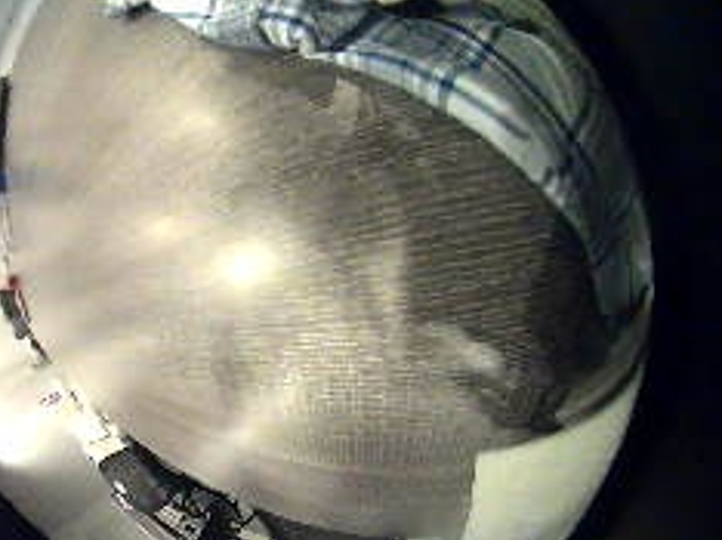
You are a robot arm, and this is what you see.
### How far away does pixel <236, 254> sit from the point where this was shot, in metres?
~0.077 metres

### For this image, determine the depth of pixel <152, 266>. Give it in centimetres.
~8.2 centimetres

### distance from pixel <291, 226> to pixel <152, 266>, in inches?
~3.1 inches

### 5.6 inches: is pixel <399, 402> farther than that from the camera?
no

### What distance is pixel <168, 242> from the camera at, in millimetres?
~78 millimetres

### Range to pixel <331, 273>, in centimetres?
~7.6 centimetres

